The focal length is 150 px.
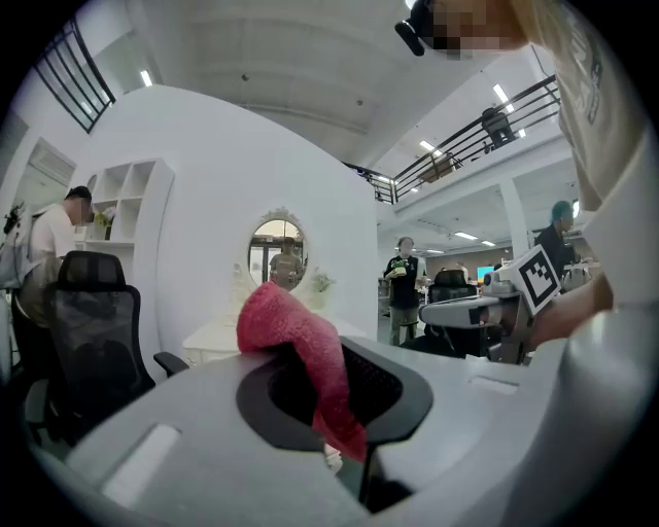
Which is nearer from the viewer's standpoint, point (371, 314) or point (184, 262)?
point (184, 262)

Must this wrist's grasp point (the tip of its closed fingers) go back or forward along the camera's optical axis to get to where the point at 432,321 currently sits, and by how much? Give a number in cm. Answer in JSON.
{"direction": "forward", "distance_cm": 6.9}

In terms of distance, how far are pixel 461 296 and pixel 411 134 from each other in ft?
16.95

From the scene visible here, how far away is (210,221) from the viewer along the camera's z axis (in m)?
1.01

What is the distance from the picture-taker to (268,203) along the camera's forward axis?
3.853 feet

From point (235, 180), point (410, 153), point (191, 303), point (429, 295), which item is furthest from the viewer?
point (410, 153)

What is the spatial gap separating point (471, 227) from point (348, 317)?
5.74 m

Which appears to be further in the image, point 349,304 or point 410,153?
point 410,153

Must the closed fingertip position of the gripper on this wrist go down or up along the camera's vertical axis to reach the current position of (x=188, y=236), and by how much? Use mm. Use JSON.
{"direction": "up", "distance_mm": 239}

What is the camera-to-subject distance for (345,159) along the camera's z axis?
5523 mm

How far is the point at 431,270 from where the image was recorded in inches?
240.53

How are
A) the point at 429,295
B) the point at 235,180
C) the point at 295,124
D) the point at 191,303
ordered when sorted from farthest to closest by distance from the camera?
the point at 295,124 > the point at 429,295 > the point at 235,180 > the point at 191,303

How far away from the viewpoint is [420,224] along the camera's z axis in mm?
4311

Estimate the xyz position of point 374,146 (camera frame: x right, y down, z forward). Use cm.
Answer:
(156.2, -395.3, 457.6)

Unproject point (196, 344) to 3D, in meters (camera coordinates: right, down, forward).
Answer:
(-0.664, 0.421, 0.576)

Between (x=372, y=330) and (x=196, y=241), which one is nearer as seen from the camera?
(x=196, y=241)

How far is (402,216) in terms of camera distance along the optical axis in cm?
380.6

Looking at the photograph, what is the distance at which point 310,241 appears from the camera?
1274mm

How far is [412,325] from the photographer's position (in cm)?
156.1

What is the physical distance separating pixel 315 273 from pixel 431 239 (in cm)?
570.3

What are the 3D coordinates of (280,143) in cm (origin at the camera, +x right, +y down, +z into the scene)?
(-47.4, -113.9, 126.7)

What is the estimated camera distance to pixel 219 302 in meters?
0.98

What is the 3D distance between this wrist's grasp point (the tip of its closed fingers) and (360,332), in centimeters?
94.0

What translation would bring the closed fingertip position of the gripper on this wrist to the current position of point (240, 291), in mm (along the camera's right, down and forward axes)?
(-656, 178, 921)

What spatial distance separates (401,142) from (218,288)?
609.9cm

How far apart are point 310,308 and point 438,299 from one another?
139.4cm

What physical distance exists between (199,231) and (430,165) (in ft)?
14.65
